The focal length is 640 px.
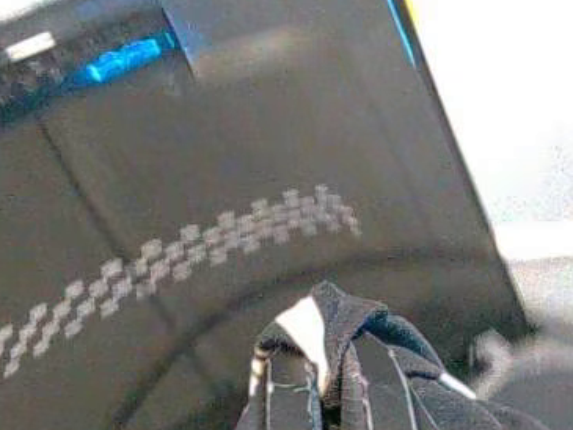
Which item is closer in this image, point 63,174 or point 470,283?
point 63,174

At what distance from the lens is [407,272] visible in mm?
386

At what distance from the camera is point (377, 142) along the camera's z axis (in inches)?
14.88

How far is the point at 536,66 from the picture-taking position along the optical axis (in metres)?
0.627

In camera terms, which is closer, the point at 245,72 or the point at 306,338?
the point at 306,338

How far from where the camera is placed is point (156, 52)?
0.343m

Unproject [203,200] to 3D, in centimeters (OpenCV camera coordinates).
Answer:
(-4.7, -0.8, 35.0)

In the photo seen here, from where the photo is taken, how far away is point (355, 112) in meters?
0.374

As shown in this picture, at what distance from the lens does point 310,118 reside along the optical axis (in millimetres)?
367

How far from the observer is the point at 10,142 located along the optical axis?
320 mm

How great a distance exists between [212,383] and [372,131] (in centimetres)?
17.3

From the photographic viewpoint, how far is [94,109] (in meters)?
0.332

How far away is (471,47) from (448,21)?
1.32 inches

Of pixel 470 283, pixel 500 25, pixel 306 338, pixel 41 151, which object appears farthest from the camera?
pixel 500 25

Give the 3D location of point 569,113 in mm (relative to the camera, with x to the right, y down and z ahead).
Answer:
(272, -96, 640)

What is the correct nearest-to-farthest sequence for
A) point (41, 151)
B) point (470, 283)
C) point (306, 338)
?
1. point (306, 338)
2. point (41, 151)
3. point (470, 283)

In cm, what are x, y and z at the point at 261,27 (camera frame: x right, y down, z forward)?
(-1.5, -10.3, 36.0)

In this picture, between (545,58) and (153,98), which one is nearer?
(153,98)

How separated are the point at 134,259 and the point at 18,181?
0.072 m

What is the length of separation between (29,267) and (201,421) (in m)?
0.129

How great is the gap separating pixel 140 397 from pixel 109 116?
15.5 cm

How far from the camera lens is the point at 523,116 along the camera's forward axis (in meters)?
0.624

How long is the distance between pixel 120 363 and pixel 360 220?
0.160 meters
